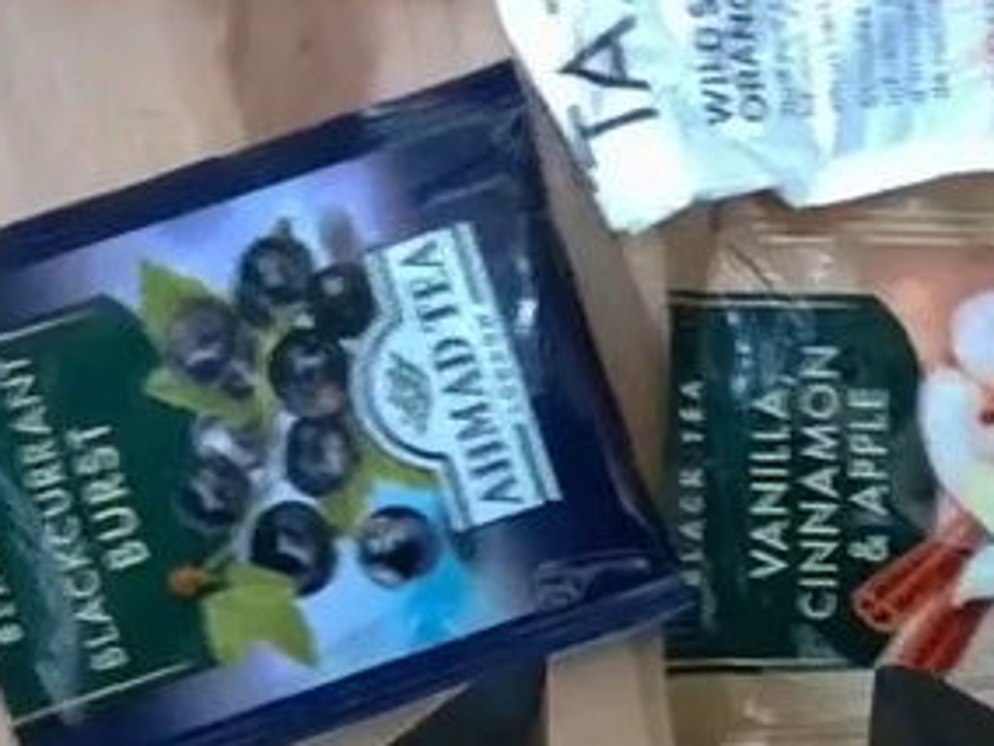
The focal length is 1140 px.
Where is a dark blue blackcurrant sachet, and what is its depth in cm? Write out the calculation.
Position in the image: (281, 425)
Endpoints: (184, 169), (365, 711)
Size in the image = sqrt((365 - 184)**2 + (711 - 169)**2) = 571 px
Actual size ~ 6.4 cm
Distance = focal length * actual size / size in the image = 1140 * 6.4 / 571 = 12.8 cm
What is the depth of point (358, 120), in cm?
12.8
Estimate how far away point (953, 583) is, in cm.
13.3
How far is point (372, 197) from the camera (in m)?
0.128
